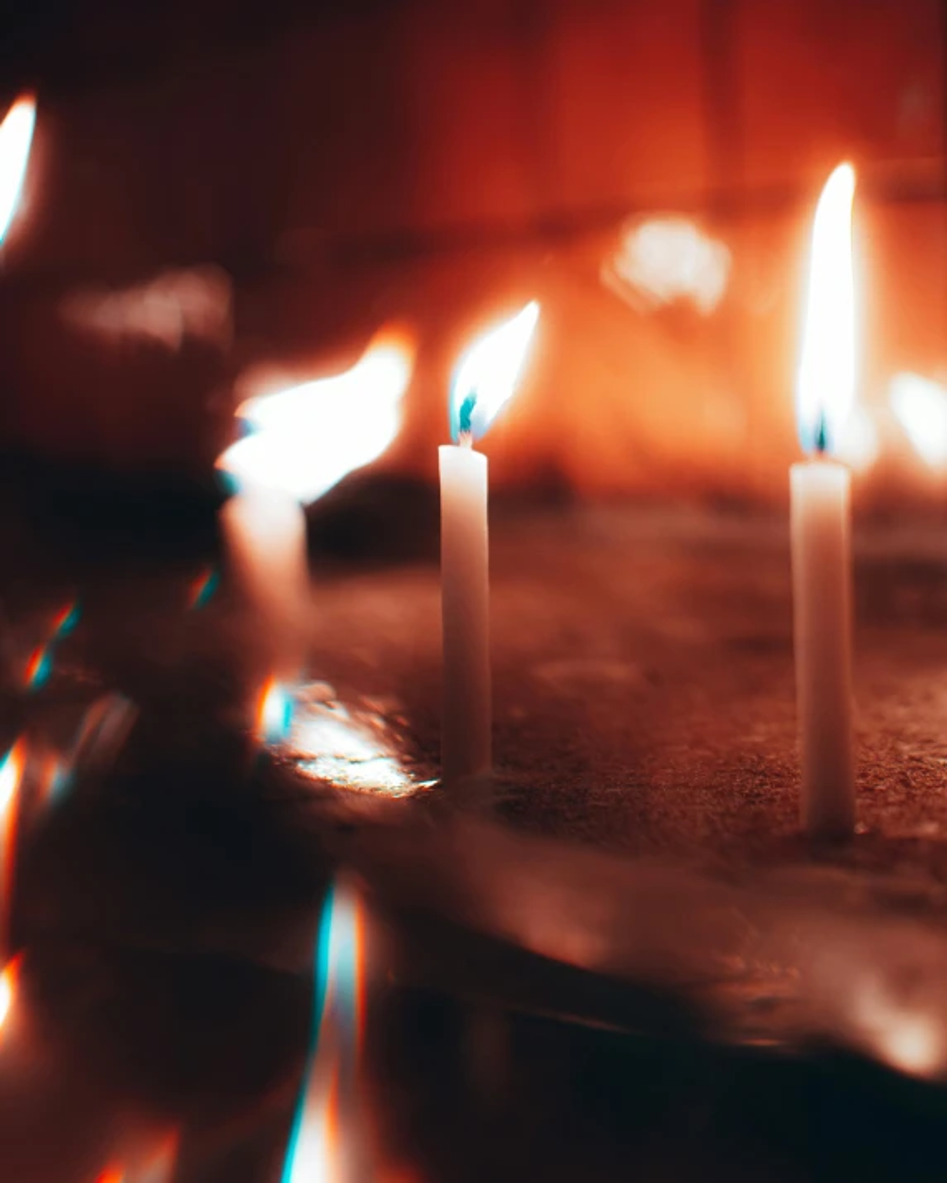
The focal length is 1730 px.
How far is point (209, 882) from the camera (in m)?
0.314
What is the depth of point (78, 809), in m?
0.347
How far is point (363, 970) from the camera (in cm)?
28.5
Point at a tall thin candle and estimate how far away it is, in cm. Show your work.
Position in the image: (825, 522)
Edges: (825, 834), (845, 164)
Size in pixels = √((845 - 825)² + (834 - 164)²) = 670 px
Actual size ≈ 11.5 cm
Depth = focal length × actual size / size in pixels = 1730 × 11.5 / 670 = 29.7 cm
